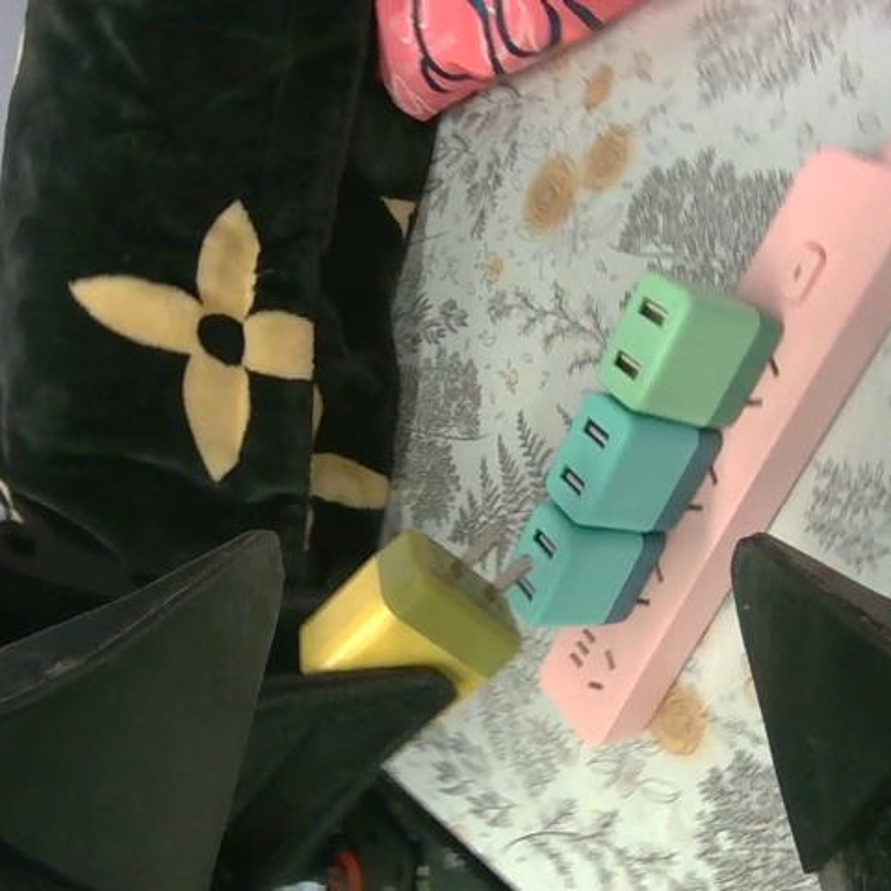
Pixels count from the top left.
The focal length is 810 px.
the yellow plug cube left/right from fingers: left 0.022 meters
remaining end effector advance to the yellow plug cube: 0.014 meters
